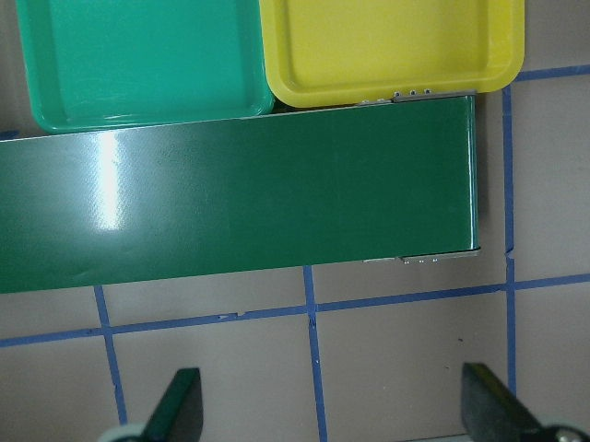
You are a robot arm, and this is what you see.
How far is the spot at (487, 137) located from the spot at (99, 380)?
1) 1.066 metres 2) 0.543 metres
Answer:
2)
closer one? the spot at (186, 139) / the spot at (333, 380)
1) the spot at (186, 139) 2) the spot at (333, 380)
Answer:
1)
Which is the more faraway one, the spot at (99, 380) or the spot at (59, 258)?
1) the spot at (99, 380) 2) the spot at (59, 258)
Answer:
1)
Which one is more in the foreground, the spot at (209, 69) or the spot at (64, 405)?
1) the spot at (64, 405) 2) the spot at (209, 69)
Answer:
2)
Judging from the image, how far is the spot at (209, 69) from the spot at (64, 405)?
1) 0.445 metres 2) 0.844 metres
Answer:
1)
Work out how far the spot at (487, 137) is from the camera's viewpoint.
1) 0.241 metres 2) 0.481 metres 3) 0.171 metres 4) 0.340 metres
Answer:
2)
